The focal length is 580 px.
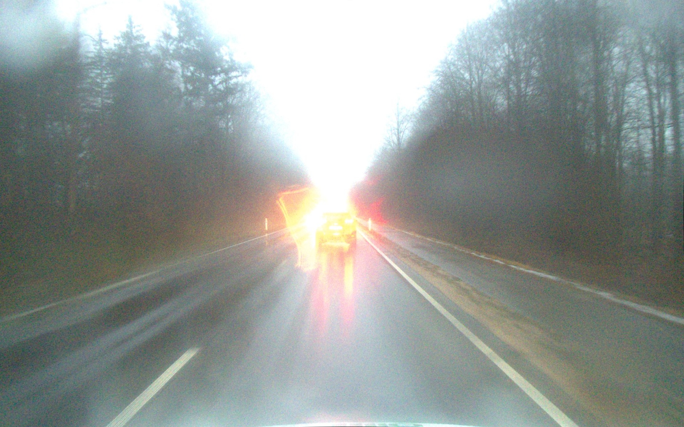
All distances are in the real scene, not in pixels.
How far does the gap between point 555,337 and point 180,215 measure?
3273 centimetres

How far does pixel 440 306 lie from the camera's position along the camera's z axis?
9.57 meters

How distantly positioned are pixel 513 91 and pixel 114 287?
70.1 feet

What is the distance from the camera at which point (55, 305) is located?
397 inches

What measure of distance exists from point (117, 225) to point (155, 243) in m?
4.21

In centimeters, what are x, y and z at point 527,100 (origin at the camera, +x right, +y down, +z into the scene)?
(812, -473, 2604)

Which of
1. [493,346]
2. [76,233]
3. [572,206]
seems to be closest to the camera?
[493,346]

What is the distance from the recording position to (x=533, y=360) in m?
6.34

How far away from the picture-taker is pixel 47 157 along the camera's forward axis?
2083 cm

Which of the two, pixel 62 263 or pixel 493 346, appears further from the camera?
pixel 62 263

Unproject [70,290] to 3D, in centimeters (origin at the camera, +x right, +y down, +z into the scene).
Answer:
(-578, 161, 1199)

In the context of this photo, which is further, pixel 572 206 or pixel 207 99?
pixel 207 99

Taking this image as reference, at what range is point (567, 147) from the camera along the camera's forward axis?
22950mm

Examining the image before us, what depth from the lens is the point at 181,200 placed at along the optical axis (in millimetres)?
37709

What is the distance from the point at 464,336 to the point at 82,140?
30459mm

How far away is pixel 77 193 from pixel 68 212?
113 cm

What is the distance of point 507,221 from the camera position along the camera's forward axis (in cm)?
3160

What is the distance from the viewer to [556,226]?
2487 centimetres

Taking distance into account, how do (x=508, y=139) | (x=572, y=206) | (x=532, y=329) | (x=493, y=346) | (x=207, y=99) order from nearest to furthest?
(x=493, y=346), (x=532, y=329), (x=572, y=206), (x=508, y=139), (x=207, y=99)

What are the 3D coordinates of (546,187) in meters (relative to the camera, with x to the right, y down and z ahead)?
(8.60, -0.93, 24.86)

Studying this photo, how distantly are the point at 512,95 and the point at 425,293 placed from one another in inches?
767

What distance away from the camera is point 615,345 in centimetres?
727

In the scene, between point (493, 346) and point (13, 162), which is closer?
point (493, 346)
